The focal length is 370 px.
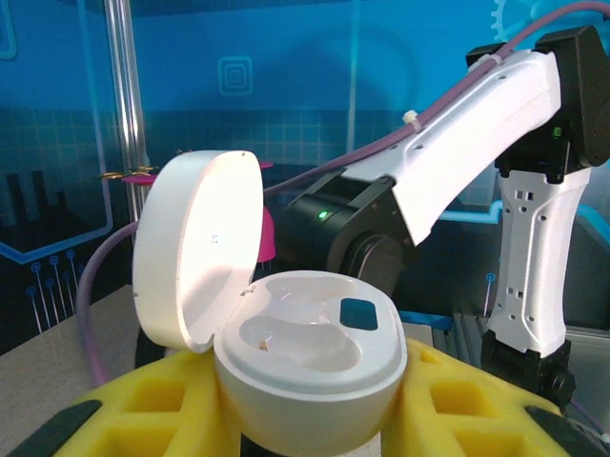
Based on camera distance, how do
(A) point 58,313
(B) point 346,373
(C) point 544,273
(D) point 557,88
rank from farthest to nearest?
(A) point 58,313 → (C) point 544,273 → (D) point 557,88 → (B) point 346,373

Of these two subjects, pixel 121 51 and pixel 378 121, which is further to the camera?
pixel 121 51

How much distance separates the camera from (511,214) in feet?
1.215

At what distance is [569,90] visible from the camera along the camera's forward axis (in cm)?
28.0

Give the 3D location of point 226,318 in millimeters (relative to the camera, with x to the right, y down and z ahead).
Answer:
(-18, 21, 86)

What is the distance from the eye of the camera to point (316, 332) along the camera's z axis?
0.242 feet

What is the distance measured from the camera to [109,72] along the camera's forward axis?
31.33 inches

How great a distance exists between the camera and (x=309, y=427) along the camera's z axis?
0.063 meters

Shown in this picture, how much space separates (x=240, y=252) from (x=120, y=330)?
704 millimetres

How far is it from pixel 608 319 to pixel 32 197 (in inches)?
42.61

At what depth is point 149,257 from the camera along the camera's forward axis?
0.065m

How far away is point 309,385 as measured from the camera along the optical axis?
0.061 m

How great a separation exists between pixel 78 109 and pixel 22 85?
0.111 meters

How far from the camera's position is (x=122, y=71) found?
0.802m

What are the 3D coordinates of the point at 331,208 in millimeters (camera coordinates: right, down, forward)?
(16, -12, 225)

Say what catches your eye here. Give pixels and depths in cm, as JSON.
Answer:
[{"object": "white charging case", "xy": [310, 366], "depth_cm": 6.7}]

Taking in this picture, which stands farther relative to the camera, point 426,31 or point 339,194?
point 426,31

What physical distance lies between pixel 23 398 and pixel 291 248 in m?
0.535
